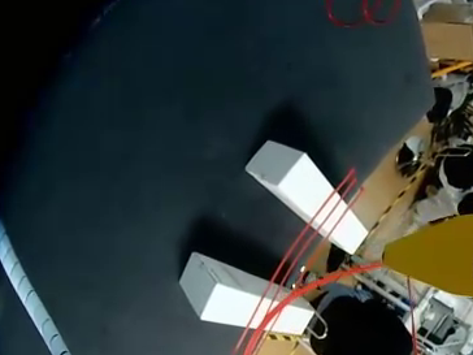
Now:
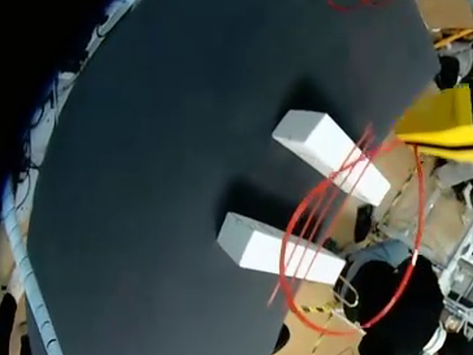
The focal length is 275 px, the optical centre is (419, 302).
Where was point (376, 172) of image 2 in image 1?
[354, 219]
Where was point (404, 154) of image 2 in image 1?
[385, 185]
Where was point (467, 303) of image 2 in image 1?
[435, 339]
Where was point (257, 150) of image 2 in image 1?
[228, 184]
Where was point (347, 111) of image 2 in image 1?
[330, 144]
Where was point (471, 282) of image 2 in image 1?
[440, 319]
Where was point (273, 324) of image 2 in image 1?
out of view
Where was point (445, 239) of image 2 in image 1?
hidden
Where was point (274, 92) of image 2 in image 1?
[255, 117]
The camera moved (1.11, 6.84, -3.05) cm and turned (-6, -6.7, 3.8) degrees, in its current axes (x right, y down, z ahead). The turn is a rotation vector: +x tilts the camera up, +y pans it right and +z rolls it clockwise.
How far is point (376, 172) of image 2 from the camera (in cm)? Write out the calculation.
In image 1: (354, 219)
Lens distortion: too large to triangulate
Estimated depth ≈ 52.8 cm
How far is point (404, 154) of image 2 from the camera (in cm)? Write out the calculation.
In image 1: (385, 185)
Lens distortion: too large to triangulate
Estimated depth ≈ 199.9 cm
